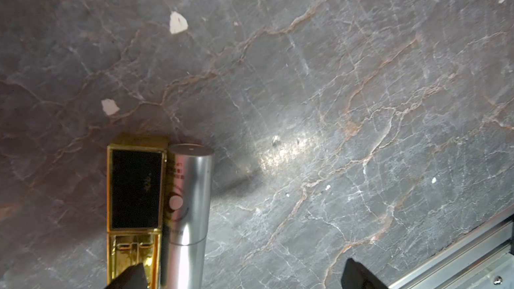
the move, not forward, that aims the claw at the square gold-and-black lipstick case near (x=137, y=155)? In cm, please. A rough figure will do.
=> 4 cm to the left; 4 cm up
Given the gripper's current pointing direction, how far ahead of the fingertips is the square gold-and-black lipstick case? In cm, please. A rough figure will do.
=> About 2 cm
